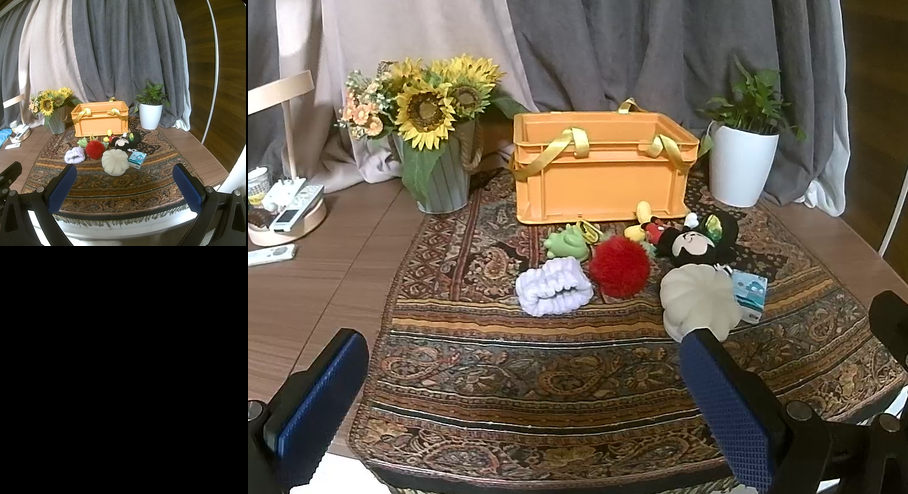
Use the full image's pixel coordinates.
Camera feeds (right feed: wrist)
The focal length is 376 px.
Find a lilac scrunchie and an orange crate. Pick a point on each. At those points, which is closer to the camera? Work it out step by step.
Lilac scrunchie: pixel (552, 293), depth ≈ 42.4 cm
Orange crate: pixel (603, 170), depth ≈ 57.4 cm
Comparison: 42.4 < 57.4
Answer: lilac scrunchie
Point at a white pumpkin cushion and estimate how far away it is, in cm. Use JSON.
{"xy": [701, 302], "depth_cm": 36.7}
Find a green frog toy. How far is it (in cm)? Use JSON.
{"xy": [566, 242], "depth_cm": 51.1}
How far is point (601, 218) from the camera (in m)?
0.611
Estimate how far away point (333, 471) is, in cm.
27.6
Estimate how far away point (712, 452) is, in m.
0.265
